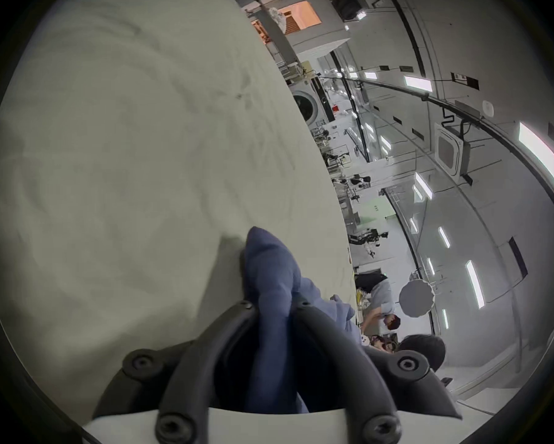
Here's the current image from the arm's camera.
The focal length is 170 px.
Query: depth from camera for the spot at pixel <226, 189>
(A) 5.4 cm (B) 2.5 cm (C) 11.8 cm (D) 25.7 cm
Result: C
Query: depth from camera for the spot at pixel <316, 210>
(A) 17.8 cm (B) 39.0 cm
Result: B
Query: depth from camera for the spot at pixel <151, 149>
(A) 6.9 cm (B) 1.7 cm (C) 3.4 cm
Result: A
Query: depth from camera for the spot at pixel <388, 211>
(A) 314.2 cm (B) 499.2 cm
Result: B
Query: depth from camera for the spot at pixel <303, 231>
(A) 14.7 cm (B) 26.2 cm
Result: B
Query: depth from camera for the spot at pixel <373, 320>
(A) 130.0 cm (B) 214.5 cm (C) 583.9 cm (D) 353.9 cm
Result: B
